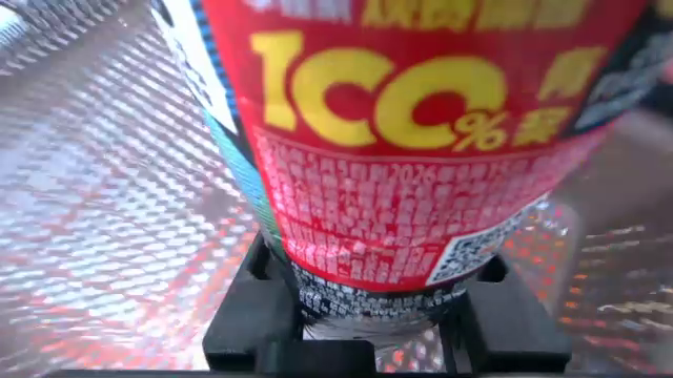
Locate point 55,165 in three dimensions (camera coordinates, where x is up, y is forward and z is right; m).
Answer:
(0.023, 0.282, -0.232)

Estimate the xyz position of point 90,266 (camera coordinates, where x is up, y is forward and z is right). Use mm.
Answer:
(-53, 254, -182)

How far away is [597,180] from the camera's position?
24.0 cm

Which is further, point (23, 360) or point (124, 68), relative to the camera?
point (124, 68)

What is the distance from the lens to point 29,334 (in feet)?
0.777

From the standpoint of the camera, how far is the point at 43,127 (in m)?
0.293

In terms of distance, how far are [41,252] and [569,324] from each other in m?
0.359

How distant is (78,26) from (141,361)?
304 millimetres

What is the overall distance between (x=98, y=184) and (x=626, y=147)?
37.9 cm

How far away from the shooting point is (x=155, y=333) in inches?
9.27

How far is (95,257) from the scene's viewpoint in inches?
10.08

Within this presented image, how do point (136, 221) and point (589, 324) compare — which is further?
point (136, 221)

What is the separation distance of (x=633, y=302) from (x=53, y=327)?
355 millimetres

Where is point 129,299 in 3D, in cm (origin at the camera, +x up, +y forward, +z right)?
(-7.5, 24.5, -14.8)

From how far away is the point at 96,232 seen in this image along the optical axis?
0.263m

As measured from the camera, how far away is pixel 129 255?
256 mm

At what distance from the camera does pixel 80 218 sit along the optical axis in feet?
0.875

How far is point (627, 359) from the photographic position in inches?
6.60

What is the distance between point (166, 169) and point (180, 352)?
0.138 m

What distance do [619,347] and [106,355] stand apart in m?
0.301
